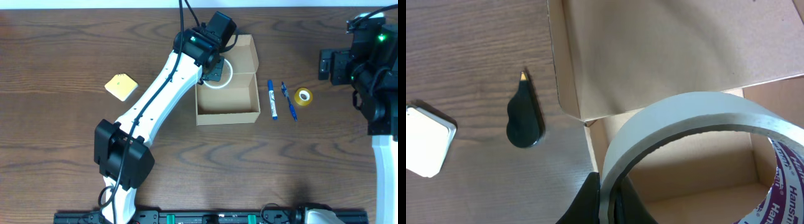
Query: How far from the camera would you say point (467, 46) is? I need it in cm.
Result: about 27.0 cm
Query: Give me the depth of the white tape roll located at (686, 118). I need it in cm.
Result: about 6.4 cm
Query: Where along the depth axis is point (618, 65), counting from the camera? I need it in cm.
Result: about 17.3 cm
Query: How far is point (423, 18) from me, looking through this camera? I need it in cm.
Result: about 27.1 cm
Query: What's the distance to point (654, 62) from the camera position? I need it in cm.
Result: about 17.0 cm
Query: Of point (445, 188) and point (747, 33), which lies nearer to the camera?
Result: point (747, 33)
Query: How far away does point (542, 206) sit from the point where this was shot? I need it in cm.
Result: about 28.5 cm
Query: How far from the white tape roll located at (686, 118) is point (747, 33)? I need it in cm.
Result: about 15.0 cm
